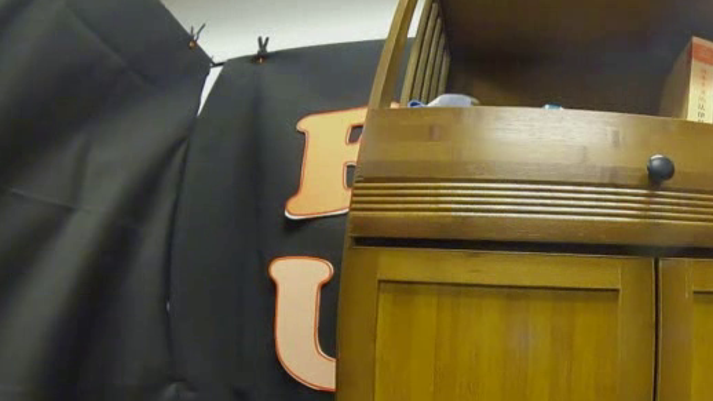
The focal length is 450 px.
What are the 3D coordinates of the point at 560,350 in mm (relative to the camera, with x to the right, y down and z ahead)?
(159, 136, 303)

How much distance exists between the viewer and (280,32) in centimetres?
182.5

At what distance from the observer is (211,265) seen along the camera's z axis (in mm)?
992

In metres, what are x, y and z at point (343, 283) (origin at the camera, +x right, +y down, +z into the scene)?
(-0.013, 0.081, 0.383)

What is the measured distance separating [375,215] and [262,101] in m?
0.88

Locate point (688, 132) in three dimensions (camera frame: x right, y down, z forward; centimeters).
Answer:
(30.6, -8.9, 33.1)

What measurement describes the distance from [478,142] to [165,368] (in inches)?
33.46

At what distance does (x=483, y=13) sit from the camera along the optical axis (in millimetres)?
737

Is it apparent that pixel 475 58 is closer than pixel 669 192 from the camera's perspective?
No

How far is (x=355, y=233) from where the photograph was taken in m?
0.39

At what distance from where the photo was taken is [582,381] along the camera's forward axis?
0.947 ft

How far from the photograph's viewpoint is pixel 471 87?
85.0cm

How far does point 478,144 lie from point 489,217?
0.271 feet

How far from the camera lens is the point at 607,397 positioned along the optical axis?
10.89 inches

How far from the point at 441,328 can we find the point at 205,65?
1145 millimetres

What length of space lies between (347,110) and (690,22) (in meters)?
0.76

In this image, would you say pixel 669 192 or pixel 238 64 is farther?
pixel 238 64

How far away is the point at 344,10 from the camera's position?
1.75 meters

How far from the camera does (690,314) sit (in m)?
0.28

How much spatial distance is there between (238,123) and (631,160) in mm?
1001

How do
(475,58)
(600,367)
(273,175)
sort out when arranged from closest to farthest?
(600,367)
(475,58)
(273,175)

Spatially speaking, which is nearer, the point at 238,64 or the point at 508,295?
the point at 508,295

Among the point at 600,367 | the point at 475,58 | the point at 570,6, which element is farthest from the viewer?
the point at 475,58
